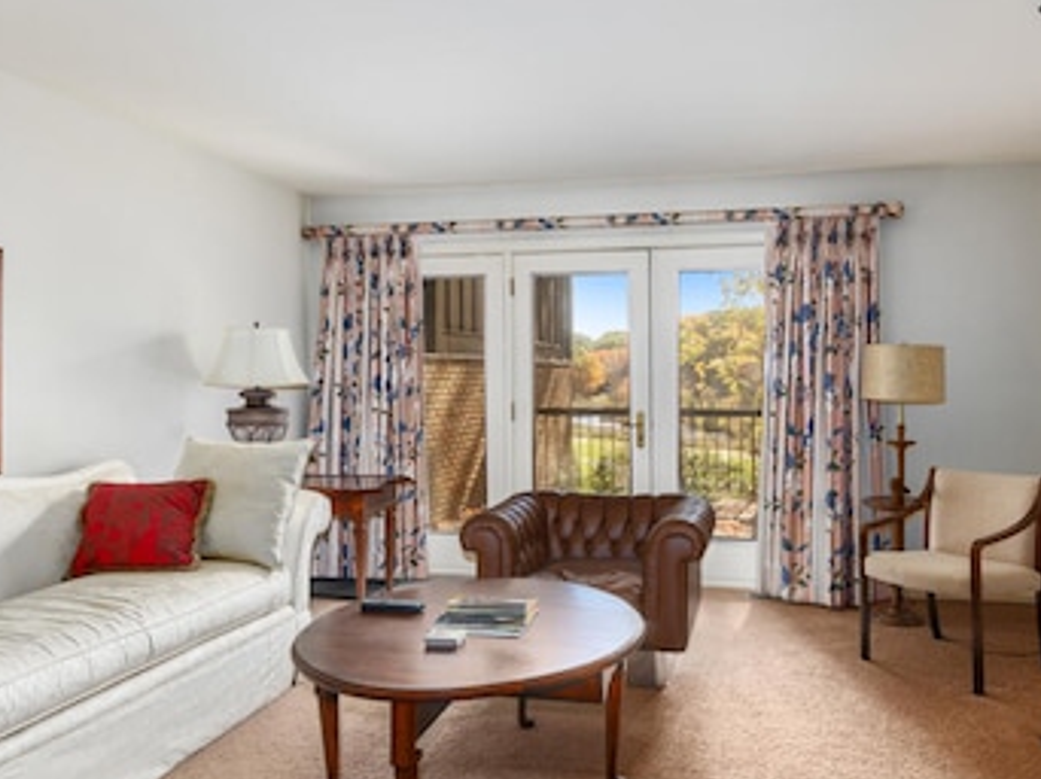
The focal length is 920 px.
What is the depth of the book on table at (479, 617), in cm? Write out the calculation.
Opposite edges: (438, 615), (534, 618)
True size ≈ 29.2 cm
Size in the image = sqrt((534 - 438)^2 + (618 - 615)^2) = 96 px
Depth = focal length * true size / size in the image = 920 * 29.2 / 96 = 279.8 cm
